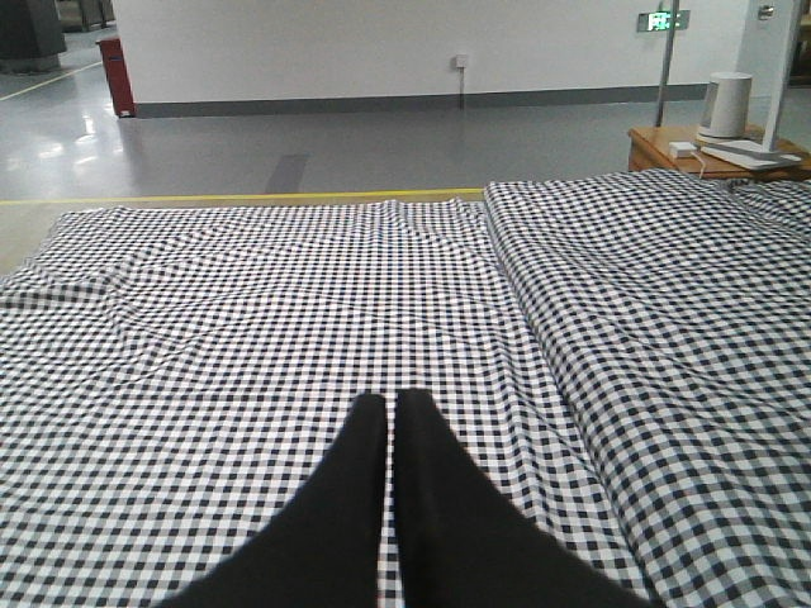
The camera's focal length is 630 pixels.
Along its longest axis, the white cylinder at x=725, y=101 measures 0.19 meters.
